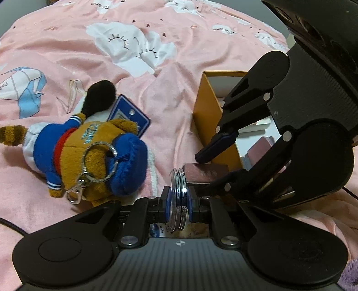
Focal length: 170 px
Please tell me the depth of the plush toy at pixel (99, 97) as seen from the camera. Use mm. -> It's 169 millimetres away.
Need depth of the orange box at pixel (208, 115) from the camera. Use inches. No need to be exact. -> Maybe 11 inches.
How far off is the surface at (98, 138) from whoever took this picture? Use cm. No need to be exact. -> About 12 centimetres.
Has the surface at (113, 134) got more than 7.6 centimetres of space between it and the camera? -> yes
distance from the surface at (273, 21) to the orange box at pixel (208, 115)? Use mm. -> 2494 millimetres or so.
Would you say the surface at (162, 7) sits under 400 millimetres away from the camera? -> no
